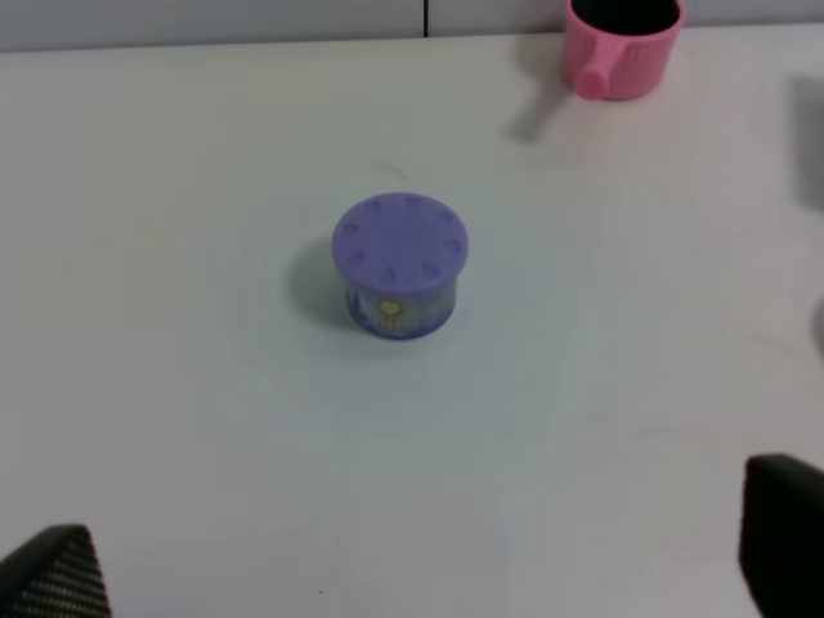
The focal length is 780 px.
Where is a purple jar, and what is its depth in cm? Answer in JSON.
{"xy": [401, 264], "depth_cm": 39.0}
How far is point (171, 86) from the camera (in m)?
0.58
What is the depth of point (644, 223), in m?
0.48
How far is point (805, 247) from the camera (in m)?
0.46
